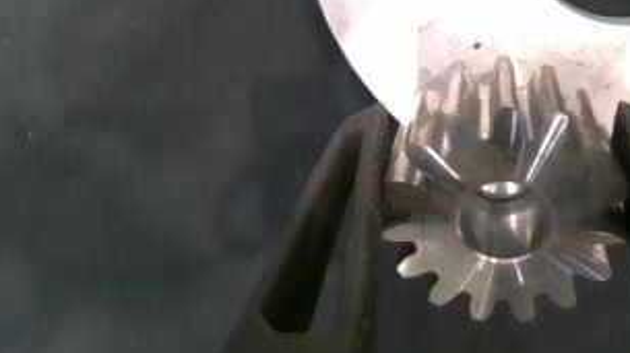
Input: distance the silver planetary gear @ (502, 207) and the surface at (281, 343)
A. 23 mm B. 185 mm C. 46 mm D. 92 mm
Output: C.
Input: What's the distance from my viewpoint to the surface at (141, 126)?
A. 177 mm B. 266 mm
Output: A.
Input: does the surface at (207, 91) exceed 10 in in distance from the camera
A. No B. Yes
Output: A.
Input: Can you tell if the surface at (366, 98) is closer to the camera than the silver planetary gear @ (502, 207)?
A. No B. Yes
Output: A.
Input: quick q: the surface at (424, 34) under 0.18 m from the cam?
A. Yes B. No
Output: A.
